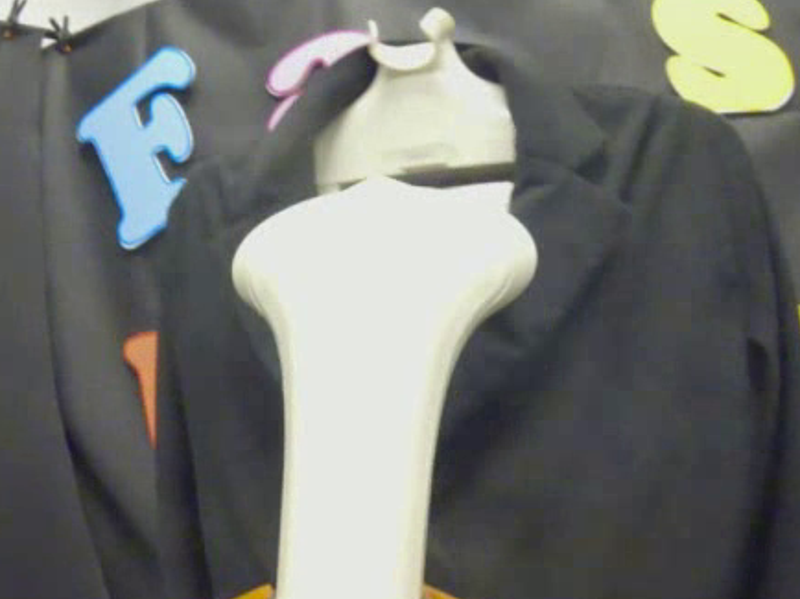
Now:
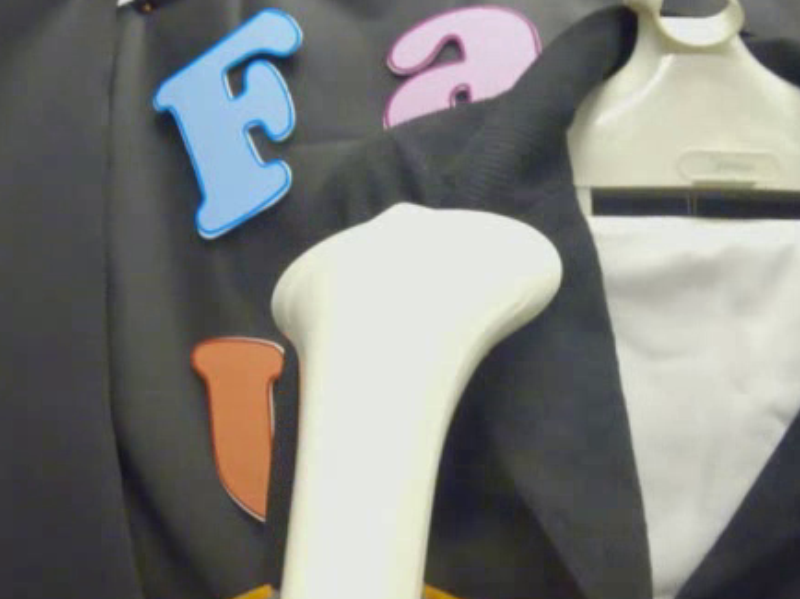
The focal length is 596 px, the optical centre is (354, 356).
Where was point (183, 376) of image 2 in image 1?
[118, 370]
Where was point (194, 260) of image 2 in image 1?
[119, 270]
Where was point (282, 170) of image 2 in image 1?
[183, 187]
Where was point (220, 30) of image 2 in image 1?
[128, 67]
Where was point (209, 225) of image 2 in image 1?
[128, 239]
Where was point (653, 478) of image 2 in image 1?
hidden
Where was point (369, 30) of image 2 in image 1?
[252, 58]
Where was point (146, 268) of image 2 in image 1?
[80, 279]
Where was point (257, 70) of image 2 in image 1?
[160, 102]
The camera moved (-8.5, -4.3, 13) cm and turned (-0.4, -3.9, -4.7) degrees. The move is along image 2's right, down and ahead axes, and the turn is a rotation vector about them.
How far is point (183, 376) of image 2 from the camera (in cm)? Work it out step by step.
Same point in image 1: (118, 370)
Lens distortion: too large to triangulate
Depth ≈ 83.3 cm
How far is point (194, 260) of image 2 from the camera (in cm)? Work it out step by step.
Same point in image 1: (119, 270)
Lens distortion: too large to triangulate
Depth ≈ 83.9 cm
